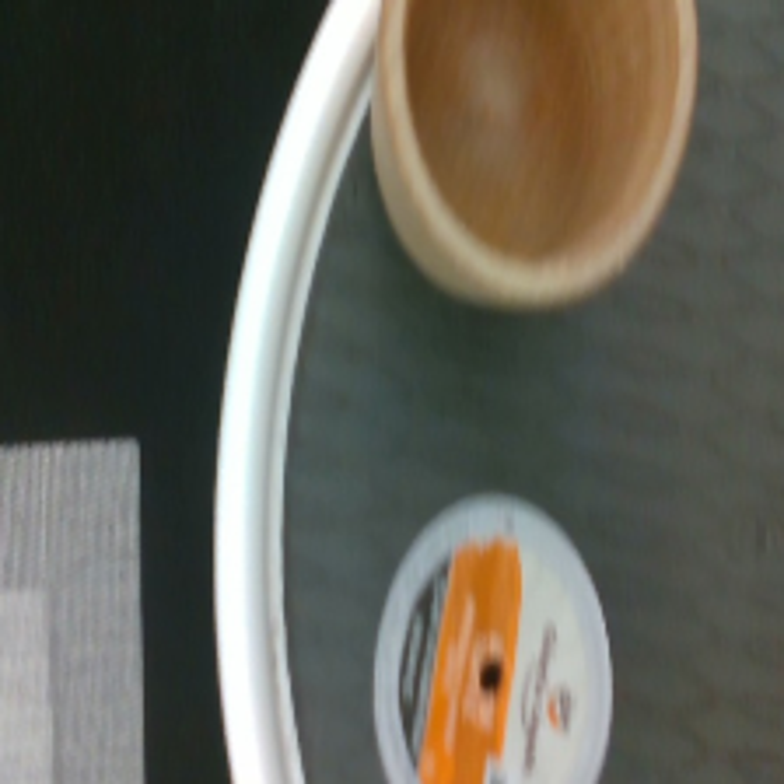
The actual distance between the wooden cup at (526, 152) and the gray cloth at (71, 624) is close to 28.4 cm.
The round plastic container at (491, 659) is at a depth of 18.9 cm.
